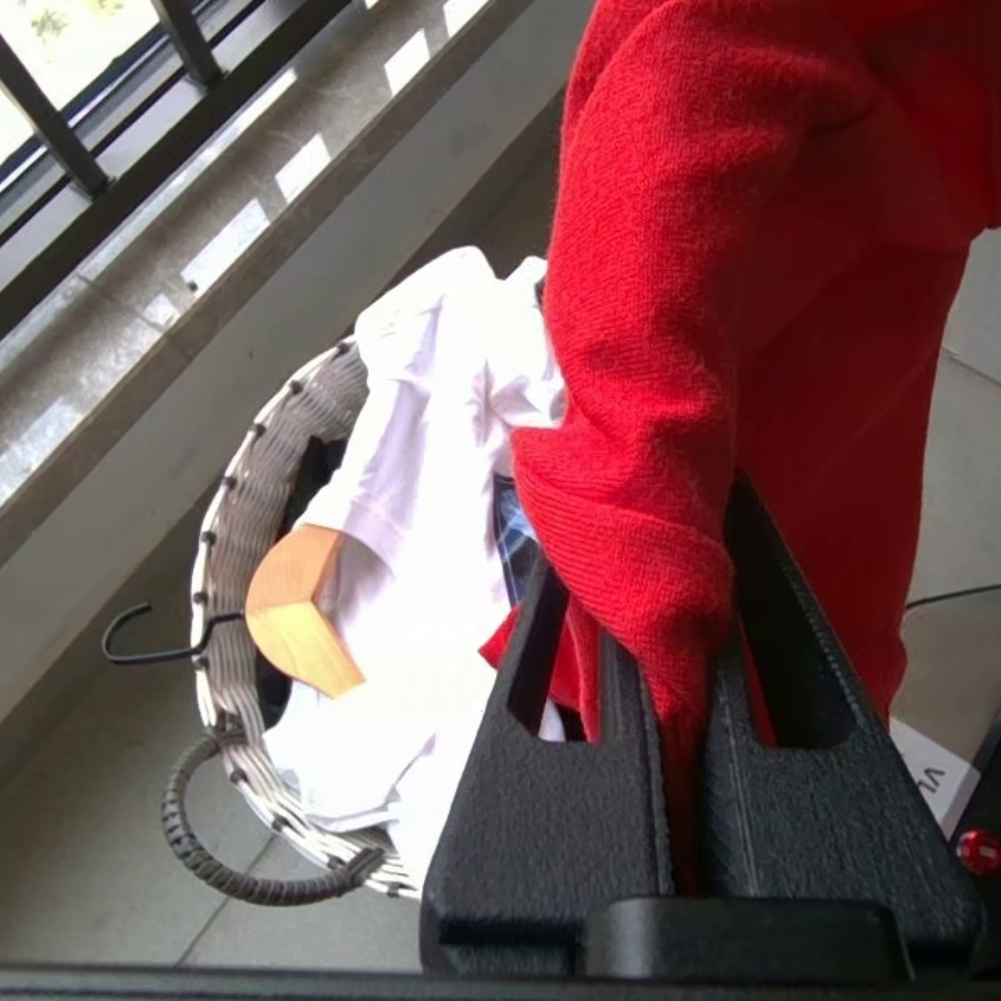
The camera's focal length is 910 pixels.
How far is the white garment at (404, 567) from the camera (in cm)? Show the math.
Physical size ≈ 38.2 cm
Edge pixels: (337, 831), (484, 258)
Apparent size = √((484 - 337)² + (831 - 258)²) = 592 px
Depth = focal length × physical size / apparent size = 910 × 38.2 / 592 = 58.7 cm
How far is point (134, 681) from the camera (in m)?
0.889
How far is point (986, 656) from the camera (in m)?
0.631
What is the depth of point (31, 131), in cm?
63.0
